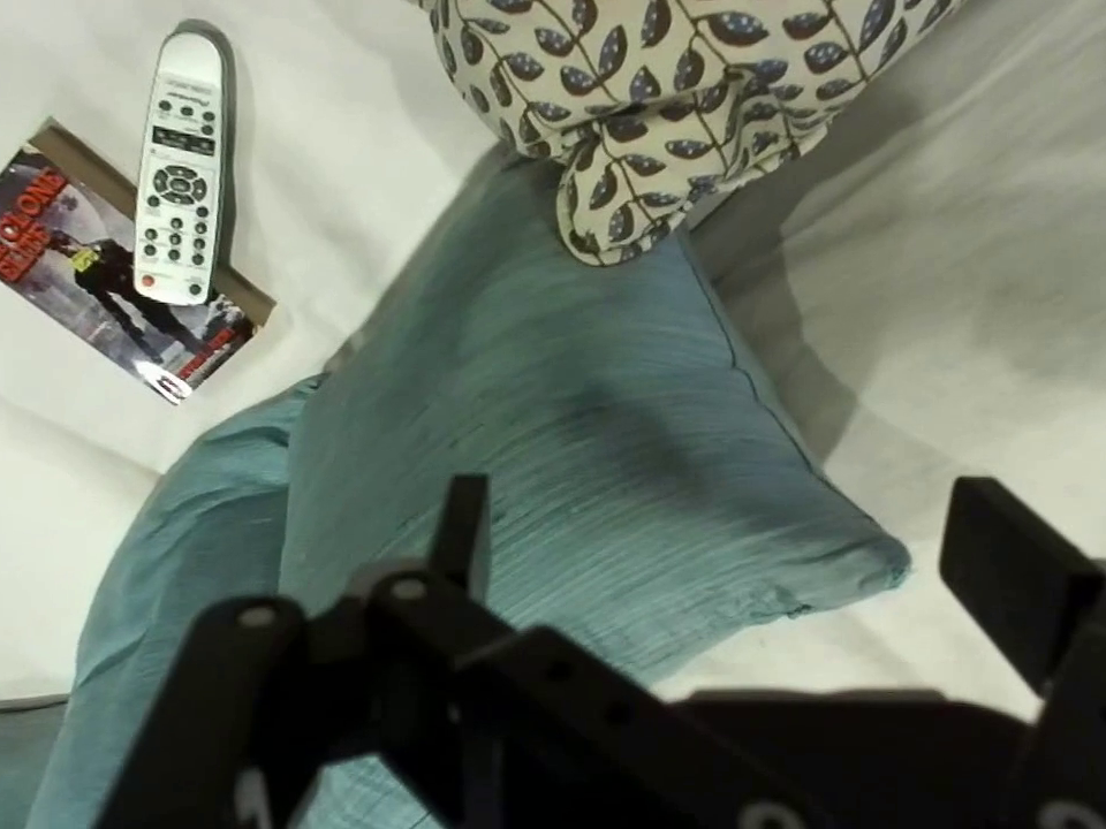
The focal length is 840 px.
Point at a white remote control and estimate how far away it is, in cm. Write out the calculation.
Pixel: (191, 105)
Endpoints: (142, 159), (228, 166)
Apparent size = √((228 − 142)² + (166 − 159)²) = 86 px
Physical size ≈ 4.9 cm
Depth = focal length × physical size ÷ apparent size = 840 × 4.9 ÷ 86 = 47.9 cm
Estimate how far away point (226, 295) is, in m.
0.570
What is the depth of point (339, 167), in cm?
53.8
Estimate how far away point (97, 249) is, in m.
0.545
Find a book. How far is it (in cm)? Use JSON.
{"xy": [47, 232], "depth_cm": 53.7}
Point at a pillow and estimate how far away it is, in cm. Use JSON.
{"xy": [554, 375], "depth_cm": 35.0}
